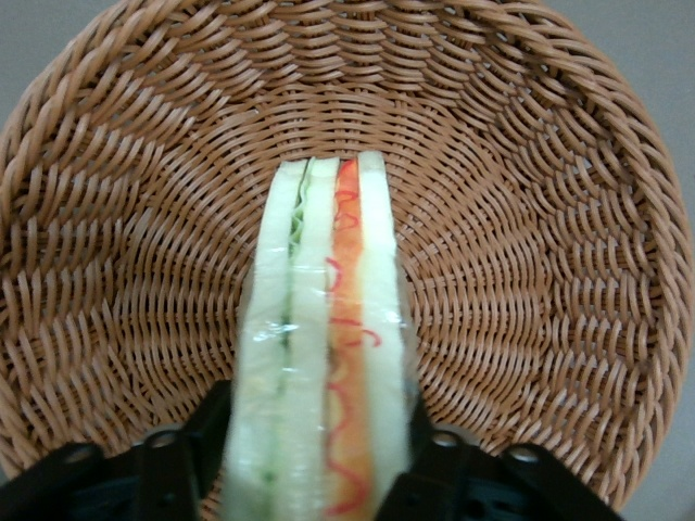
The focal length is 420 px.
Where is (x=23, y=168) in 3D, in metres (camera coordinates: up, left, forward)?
(0.037, 0.123, 0.157)

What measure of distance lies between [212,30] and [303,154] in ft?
0.20

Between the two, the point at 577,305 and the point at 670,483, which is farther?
the point at 670,483

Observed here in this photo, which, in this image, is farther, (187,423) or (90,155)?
(90,155)

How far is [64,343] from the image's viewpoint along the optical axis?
0.618 feet

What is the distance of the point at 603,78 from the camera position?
159 mm

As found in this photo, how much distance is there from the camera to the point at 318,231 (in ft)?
0.50

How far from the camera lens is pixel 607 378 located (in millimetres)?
192

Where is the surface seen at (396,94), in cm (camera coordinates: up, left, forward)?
(8.0, -2.2, 19.7)

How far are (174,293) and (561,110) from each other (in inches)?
7.64

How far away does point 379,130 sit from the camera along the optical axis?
0.660 ft

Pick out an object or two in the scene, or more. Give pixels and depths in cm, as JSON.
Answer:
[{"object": "basket floor", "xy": [542, 216], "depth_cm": 20.8}, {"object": "sandwich", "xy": [326, 326], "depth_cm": 13.2}]

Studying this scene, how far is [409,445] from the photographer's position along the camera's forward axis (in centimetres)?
12.0

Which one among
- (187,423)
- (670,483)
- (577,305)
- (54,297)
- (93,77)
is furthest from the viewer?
(670,483)

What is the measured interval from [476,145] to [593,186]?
5.5 cm

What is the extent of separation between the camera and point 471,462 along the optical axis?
0.11 m

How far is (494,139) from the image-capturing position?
0.659ft

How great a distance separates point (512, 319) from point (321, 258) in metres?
0.12
